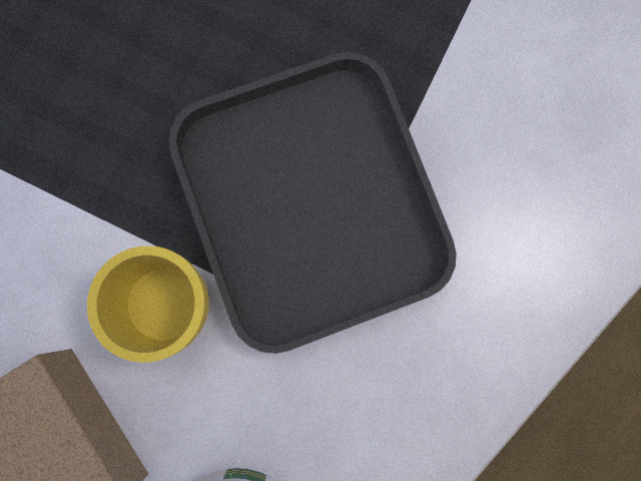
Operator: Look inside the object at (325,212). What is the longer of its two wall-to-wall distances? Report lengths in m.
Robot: 0.136
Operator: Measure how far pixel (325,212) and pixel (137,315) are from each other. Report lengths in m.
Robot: 0.118
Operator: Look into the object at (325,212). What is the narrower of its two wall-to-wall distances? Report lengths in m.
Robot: 0.119
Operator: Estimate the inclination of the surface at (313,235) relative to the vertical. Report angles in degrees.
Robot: 90
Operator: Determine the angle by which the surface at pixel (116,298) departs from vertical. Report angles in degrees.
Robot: 8
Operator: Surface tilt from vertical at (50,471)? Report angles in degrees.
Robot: 90
